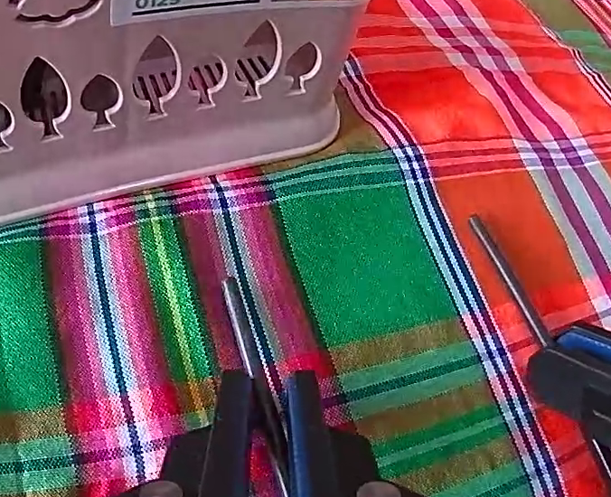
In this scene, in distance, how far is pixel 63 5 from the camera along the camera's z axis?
0.322 ft

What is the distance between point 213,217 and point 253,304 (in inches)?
1.07

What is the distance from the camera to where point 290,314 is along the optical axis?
0.462 feet

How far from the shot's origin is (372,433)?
129 mm

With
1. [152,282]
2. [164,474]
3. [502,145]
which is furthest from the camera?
[502,145]

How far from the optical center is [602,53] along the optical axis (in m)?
0.262

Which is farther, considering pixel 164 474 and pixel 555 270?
pixel 555 270

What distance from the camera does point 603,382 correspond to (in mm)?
124

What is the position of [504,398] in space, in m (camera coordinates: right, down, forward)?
(0.055, 0.041, 0.142)

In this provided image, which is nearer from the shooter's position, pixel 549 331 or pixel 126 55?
pixel 126 55

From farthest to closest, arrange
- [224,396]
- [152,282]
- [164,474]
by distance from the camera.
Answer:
[152,282] → [224,396] → [164,474]

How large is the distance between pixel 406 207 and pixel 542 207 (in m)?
0.054

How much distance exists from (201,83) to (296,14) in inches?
1.21

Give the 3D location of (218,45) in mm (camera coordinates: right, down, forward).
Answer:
(-21, -50, 128)

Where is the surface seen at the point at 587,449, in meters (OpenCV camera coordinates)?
(0.082, 0.058, 0.138)

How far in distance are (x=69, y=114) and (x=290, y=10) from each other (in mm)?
60

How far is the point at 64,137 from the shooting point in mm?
130

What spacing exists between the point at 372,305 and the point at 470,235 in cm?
4.4

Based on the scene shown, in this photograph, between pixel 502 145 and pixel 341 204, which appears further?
pixel 502 145

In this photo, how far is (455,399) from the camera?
0.139m

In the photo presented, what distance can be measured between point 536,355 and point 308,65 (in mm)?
101

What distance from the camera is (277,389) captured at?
0.129 meters

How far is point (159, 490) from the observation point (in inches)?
3.07
